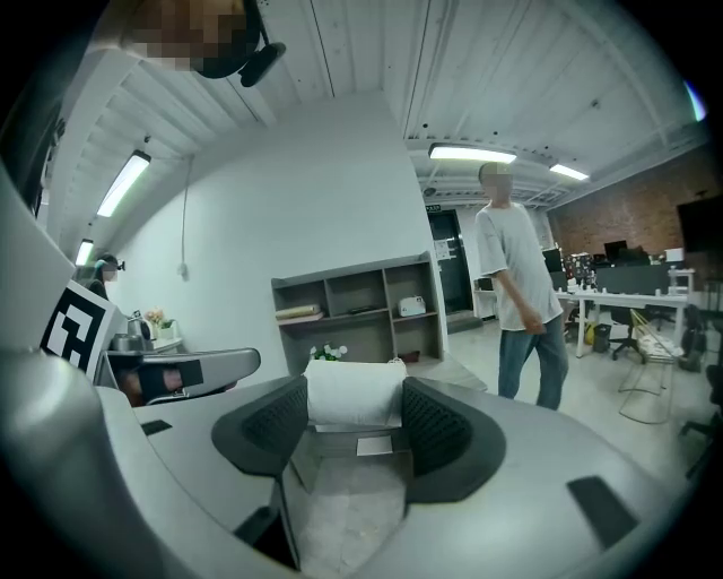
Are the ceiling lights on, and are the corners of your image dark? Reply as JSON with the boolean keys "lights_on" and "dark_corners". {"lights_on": true, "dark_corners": true}
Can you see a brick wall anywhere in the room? Yes, on the right
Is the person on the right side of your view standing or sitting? Standing
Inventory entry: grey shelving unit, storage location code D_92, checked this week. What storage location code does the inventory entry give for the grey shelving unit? The storage location code for the grey shelving unit is D_92.
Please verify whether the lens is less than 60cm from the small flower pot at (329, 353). No.
